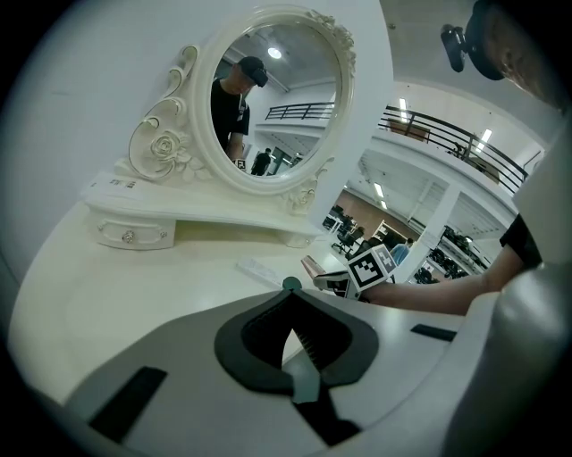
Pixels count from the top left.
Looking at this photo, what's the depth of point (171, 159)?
236 millimeters.
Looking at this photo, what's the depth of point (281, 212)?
568 millimeters.
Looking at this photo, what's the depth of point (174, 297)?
170 millimeters.
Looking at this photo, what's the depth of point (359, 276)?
237 millimeters.
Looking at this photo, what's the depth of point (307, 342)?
83 millimeters.
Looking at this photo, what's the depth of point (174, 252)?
241 millimeters.
